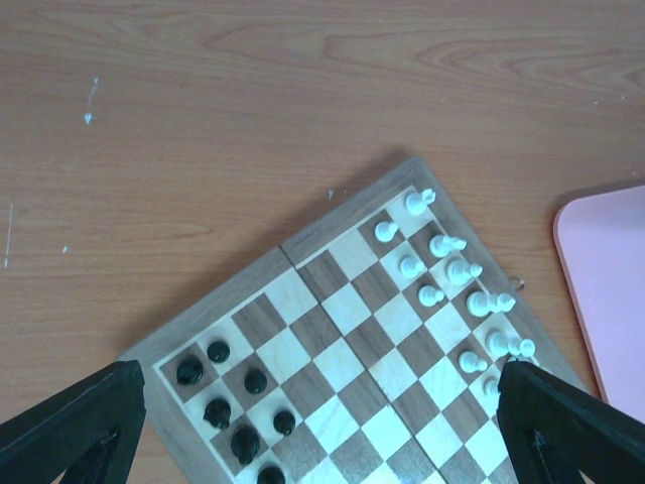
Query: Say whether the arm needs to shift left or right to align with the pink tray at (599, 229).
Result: right
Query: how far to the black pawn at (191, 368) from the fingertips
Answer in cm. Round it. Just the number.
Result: 20
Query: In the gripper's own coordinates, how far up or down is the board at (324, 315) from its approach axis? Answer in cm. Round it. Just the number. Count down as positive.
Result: 10
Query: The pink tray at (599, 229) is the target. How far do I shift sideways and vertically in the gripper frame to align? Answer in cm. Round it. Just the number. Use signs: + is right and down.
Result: 27, 8
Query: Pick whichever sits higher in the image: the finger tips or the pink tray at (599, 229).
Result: the pink tray at (599, 229)
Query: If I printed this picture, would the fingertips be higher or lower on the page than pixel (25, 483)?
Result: higher
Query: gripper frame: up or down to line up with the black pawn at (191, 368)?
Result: down
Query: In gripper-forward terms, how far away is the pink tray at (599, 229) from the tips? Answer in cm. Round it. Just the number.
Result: 28
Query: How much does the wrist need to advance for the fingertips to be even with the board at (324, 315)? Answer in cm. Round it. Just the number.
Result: 18
